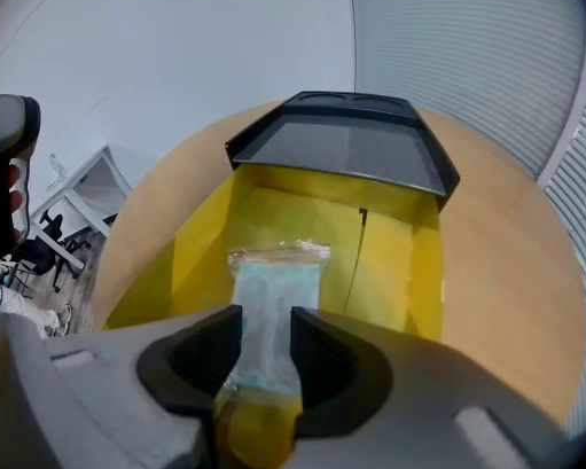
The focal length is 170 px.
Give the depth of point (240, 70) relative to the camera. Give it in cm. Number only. 81.0
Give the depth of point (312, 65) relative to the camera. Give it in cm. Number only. 85.8
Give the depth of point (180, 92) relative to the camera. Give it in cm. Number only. 80.8
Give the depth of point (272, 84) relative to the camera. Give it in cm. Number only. 91.4
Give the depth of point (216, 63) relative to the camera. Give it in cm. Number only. 74.0
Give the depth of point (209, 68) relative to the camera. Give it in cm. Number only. 74.9
